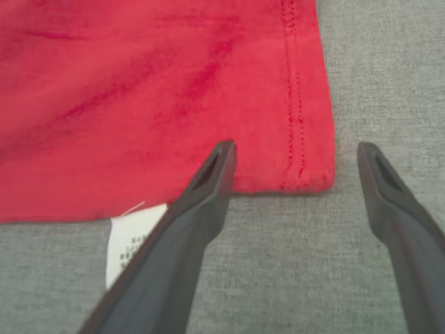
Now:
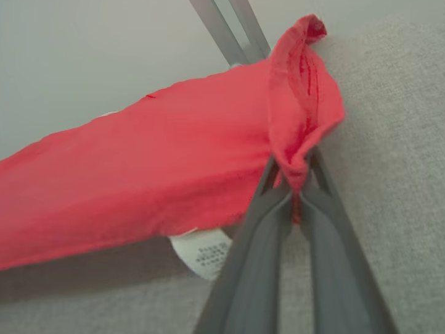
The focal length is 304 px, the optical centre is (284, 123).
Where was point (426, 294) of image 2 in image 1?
[375, 99]
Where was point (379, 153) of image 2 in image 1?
out of view
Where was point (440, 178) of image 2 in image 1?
[413, 19]
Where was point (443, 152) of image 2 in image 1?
[421, 1]
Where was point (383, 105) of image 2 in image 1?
out of view
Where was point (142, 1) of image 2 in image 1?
out of view
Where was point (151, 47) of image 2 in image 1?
out of view
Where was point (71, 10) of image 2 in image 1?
out of view
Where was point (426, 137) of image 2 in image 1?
out of view
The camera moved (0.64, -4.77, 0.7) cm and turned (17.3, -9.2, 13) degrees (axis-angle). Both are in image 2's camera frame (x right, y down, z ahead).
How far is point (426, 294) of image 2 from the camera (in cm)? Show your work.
Match in image 1: (375, 99)
Lens distortion: small
With the camera's turn undone = (375, 99) rotated by (-17.3, 9.2, -13) degrees = (435, 165)
Shift in y = 165 − 294 = -129 px
Pixels from centre = 165 − 123 = 42 px
Depth = (focal length × move down − pixels from centre × move ahead) ÷ shift = (304 × (-4.77) − 42 × 0.7) ÷ (-129) = (-1450.08 − 29.4) ÷ (-129) = -1479.48 ÷ (-129) = 11.5 cm
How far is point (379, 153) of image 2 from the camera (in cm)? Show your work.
Match in image 1: out of view, so can't triangulate
Depth by eye ≈ 16.5 cm
